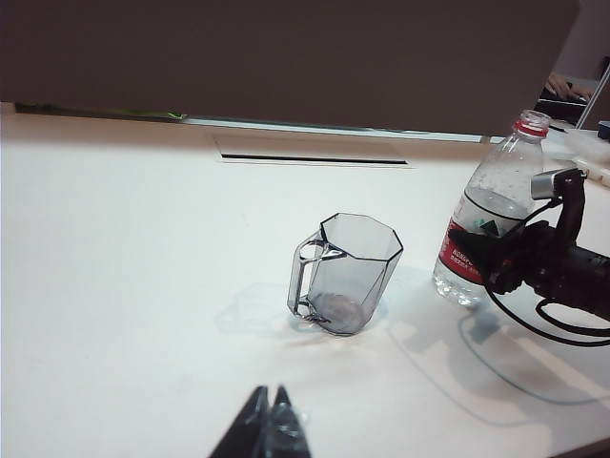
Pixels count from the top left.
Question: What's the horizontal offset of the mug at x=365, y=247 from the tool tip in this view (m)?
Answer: It's 0.060 meters right.

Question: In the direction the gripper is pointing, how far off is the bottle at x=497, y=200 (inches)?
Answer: Still 13.9 inches.

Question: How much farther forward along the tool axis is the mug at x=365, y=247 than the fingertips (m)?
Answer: Estimated 0.313 meters.

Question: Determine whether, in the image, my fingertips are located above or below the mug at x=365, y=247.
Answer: In the image, the fingertips are below the mug at x=365, y=247.

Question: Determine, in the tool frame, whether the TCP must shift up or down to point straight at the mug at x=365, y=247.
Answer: Shift down.

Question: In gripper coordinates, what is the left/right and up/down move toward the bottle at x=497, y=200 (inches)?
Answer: You'd move 7.8 inches right and 4.5 inches down.

